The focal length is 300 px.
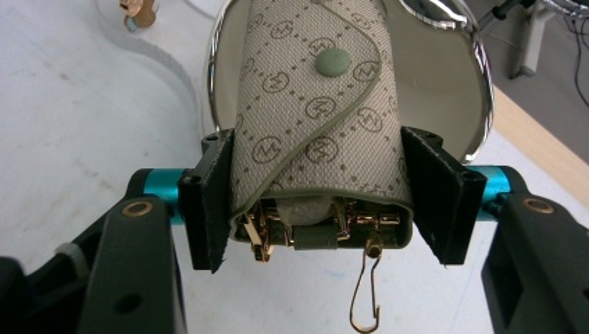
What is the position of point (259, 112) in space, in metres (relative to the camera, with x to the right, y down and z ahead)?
(-0.011, -0.017, 0.094)

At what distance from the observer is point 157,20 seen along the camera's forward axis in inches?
7.84

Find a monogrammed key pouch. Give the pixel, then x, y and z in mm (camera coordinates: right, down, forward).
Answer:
(316,117), at (7, -14, 90)

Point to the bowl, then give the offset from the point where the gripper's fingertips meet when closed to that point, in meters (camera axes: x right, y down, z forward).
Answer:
(450, 91), offset (0.067, -0.043, 0.034)

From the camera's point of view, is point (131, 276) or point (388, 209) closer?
point (131, 276)

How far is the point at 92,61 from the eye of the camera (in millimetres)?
193

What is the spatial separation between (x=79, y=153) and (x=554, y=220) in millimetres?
213

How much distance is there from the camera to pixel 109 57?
196mm

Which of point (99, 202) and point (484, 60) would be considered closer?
point (484, 60)

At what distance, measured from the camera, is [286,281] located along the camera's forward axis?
0.614 ft

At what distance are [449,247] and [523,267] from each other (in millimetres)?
20

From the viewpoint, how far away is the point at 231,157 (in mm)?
95

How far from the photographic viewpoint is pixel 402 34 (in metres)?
0.141

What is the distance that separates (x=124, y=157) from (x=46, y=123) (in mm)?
47

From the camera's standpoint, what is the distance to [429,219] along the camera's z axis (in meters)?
0.086

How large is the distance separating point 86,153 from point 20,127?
0.037 metres

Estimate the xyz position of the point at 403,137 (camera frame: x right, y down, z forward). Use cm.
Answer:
(3.6, -1.0, 9.9)

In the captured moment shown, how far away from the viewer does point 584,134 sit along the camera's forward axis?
1.403m
